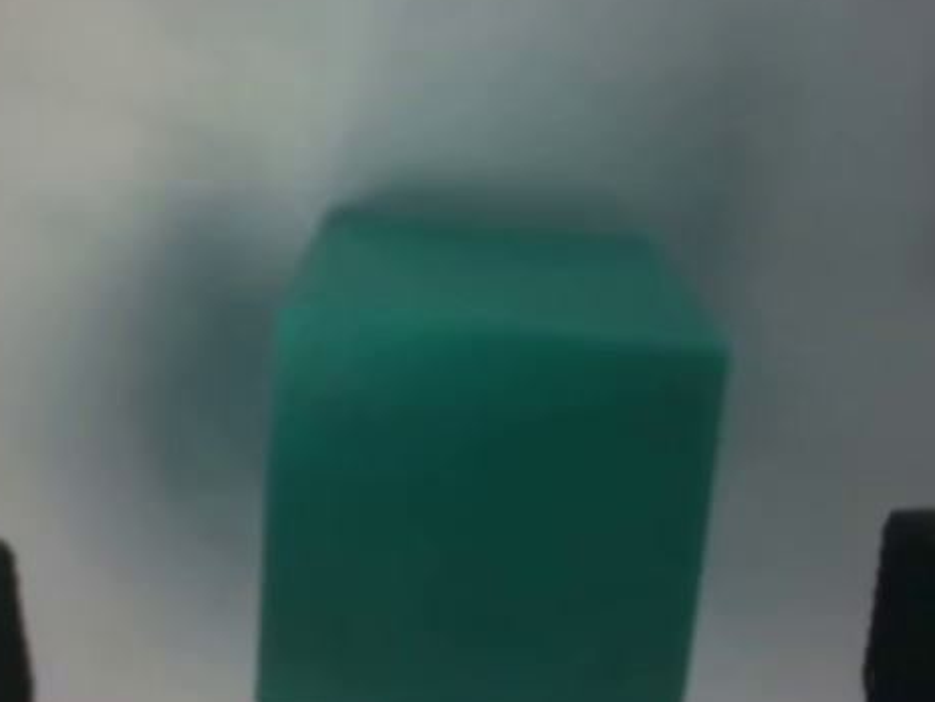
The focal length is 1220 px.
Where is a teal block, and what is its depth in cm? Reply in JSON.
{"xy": [490, 479], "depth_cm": 10.7}
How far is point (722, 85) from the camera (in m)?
0.139
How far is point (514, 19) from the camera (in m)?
0.138
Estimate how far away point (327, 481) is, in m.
0.108
